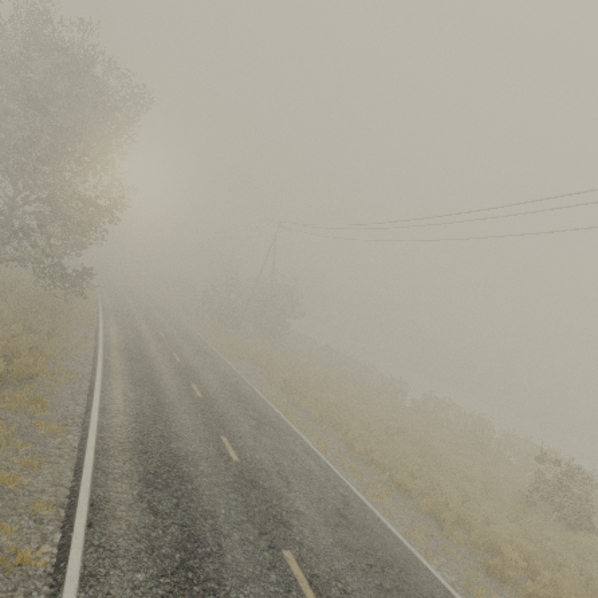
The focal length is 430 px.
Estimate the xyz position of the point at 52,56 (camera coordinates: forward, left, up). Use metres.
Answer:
(16.93, 10.27, 10.02)

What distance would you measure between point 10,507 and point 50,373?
23.6 feet

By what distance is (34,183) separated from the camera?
20.2 meters

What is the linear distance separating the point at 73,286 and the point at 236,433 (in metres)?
15.7

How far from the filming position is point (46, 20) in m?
17.3

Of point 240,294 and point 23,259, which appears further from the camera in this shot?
point 240,294

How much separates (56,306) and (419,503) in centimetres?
2074

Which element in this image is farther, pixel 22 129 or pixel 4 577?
pixel 22 129

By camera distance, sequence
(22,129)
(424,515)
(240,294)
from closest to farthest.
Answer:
(424,515)
(22,129)
(240,294)

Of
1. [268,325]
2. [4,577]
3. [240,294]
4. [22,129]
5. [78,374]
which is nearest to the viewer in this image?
[4,577]

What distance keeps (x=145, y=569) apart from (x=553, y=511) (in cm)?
1550

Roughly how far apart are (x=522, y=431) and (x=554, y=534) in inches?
1265

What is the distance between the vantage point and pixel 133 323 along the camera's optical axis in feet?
85.8

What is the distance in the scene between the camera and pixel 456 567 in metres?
10.3

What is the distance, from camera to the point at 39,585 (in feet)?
17.7

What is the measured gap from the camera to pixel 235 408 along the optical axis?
15.7 metres

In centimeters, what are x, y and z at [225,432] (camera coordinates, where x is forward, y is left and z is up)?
(1283, 228, -406)

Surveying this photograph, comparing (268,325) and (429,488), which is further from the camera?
(268,325)

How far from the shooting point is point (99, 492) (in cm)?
767

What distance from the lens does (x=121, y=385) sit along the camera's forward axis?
13956mm
